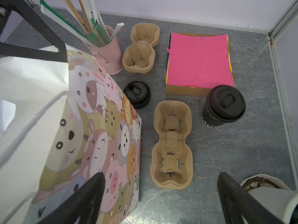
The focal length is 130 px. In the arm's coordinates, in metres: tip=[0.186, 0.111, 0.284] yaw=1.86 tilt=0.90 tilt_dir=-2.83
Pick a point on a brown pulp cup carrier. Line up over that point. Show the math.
Brown pulp cup carrier: pixel (171, 143)
Where the gripper would land: (162, 175)
Gap right in the picture ≈ 0.023 m
Gap up in the picture ≈ 0.071 m
Picture right, in the arm's axes = (cos(yaw), sin(yaw)) = (cos(1.86), sin(1.86)) = (-0.285, 0.958)
Picture up, in the arm's axes = (-sin(yaw), cos(yaw)) = (-0.958, -0.285)
Move = gap right · picture right + gap up · picture up = 0.023 · (-0.285, 0.958) + 0.071 · (-0.958, -0.285) = (-0.075, 0.002) m
New position = tip + move = (0.186, 0.111) + (-0.075, 0.002) = (0.111, 0.113) m
Length of the move = √((-0.075)² + 0.002²) = 0.075 m
Lined up already (within 0.02 m)? 0.075 ≥ 0.02, so no
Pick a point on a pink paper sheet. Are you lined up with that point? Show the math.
Pink paper sheet: pixel (198, 60)
Where the gripper would land: (162, 175)
Gap right in the picture ≈ 0.121 m
Gap up in the picture ≈ 0.327 m
Picture right, in the arm's axes = (cos(yaw), sin(yaw)) = (cos(1.86), sin(1.86)) = (-0.285, 0.958)
Picture up, in the arm's axes = (-sin(yaw), cos(yaw)) = (-0.958, -0.285)
Move = gap right · picture right + gap up · picture up = 0.121 · (-0.285, 0.958) + 0.327 · (-0.958, -0.285) = (-0.348, 0.023) m
New position = tip + move = (0.186, 0.111) + (-0.348, 0.023) = (-0.162, 0.134) m
Length of the move = √((-0.348)² + 0.023²) = 0.349 m
Lined up (within 0.02 m)? 0.349 ≥ 0.02, so no
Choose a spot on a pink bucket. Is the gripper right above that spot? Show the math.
Pink bucket: pixel (106, 56)
Where the gripper would land: (162, 175)
Gap right in the picture ≈ -0.173 m
Gap up in the picture ≈ 0.309 m
Picture right, in the arm's axes = (cos(yaw), sin(yaw)) = (cos(1.86), sin(1.86)) = (-0.285, 0.958)
Picture up, in the arm's axes = (-sin(yaw), cos(yaw)) = (-0.958, -0.285)
Move = gap right · picture right + gap up · picture up = -0.173 · (-0.285, 0.958) + 0.309 · (-0.958, -0.285) = (-0.247, -0.254) m
New position = tip + move = (0.186, 0.111) + (-0.247, -0.254) = (-0.061, -0.143) m
Length of the move = √((-0.247)² + (-0.254)²) = 0.354 m
Lined up (within 0.02 m)? 0.354 ≥ 0.02, so no
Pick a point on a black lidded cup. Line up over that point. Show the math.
Black lidded cup: pixel (222, 105)
Where the gripper would land: (162, 175)
Gap right in the picture ≈ 0.139 m
Gap up in the picture ≈ 0.136 m
Picture right, in the arm's axes = (cos(yaw), sin(yaw)) = (cos(1.86), sin(1.86)) = (-0.285, 0.958)
Picture up, in the arm's axes = (-sin(yaw), cos(yaw)) = (-0.958, -0.285)
Move = gap right · picture right + gap up · picture up = 0.139 · (-0.285, 0.958) + 0.136 · (-0.958, -0.285) = (-0.170, 0.094) m
New position = tip + move = (0.186, 0.111) + (-0.170, 0.094) = (0.016, 0.205) m
Length of the move = √((-0.170)² + 0.094²) = 0.194 m
Lined up already (within 0.02 m)? 0.194 ≥ 0.02, so no
